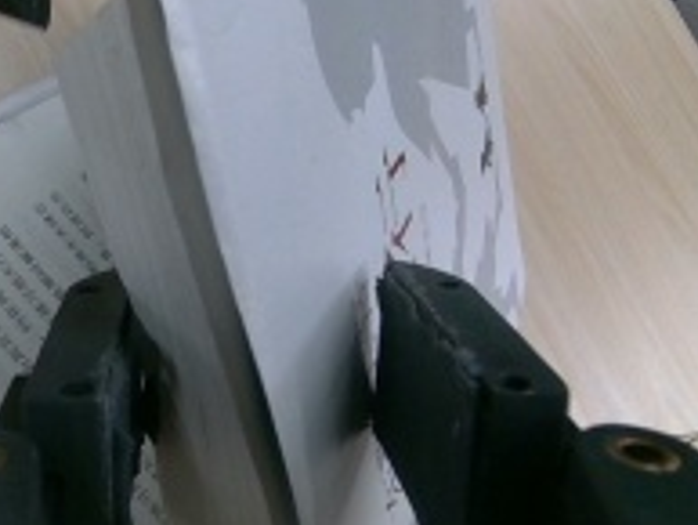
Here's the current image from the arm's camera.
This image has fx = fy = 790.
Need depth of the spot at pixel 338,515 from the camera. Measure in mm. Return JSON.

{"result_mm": 97}

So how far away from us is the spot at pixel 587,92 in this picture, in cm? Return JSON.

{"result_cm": 41.2}

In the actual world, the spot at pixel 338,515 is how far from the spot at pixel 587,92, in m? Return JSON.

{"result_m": 0.353}

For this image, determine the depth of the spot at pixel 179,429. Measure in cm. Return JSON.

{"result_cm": 9.1}

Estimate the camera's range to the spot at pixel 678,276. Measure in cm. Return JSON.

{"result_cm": 40.1}

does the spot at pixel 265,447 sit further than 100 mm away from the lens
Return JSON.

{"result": false}

